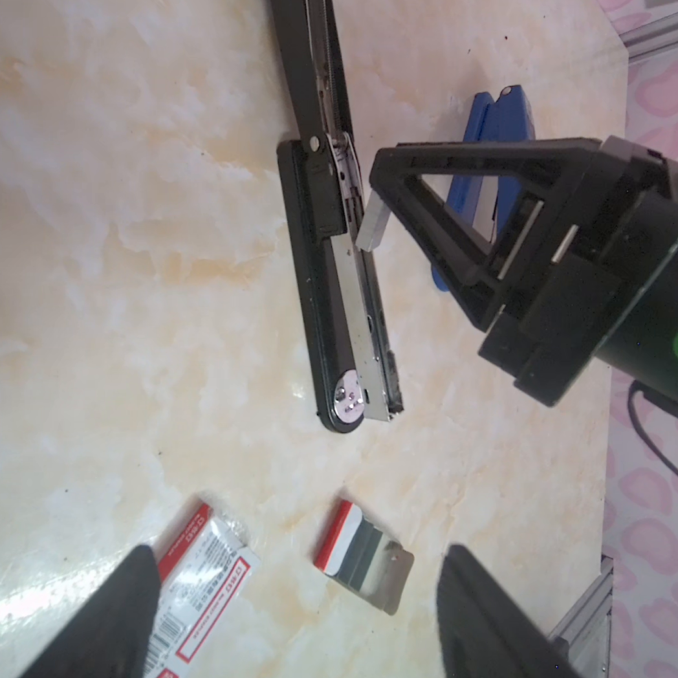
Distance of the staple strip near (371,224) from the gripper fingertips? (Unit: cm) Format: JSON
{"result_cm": 15.4}
